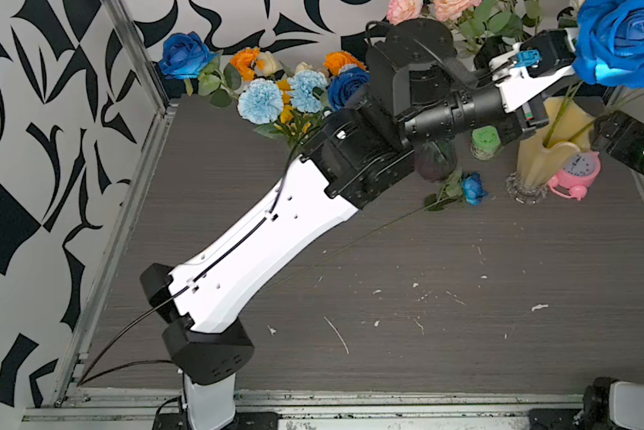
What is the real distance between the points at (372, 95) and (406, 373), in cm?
58.3
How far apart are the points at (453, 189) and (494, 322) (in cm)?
28.0
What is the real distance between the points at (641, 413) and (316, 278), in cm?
55.7
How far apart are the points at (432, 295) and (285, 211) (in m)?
0.57
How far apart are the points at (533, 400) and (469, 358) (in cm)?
12.6
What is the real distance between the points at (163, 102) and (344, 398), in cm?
85.9
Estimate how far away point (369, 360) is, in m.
0.84
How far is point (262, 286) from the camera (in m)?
0.46
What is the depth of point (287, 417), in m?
0.78
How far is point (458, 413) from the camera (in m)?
0.78
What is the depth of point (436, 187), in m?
1.06
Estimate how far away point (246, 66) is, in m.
0.81
